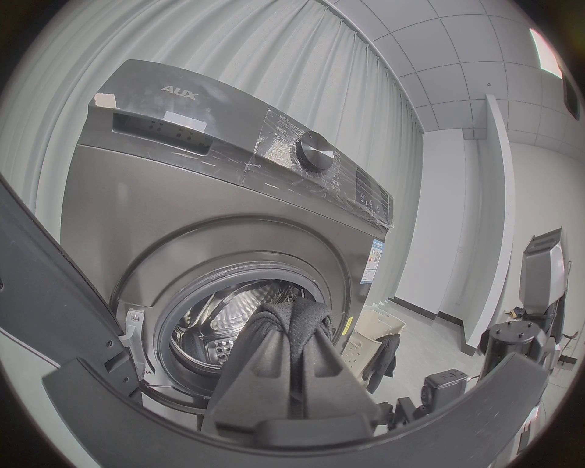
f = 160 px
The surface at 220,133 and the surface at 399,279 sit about 271.2 cm from each other.
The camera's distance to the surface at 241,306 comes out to 52.9 cm.
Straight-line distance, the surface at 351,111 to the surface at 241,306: 142.9 cm.
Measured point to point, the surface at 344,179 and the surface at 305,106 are 84.4 cm apart.
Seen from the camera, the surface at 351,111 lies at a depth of 97.5 cm.
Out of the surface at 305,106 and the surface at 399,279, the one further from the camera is the surface at 399,279.
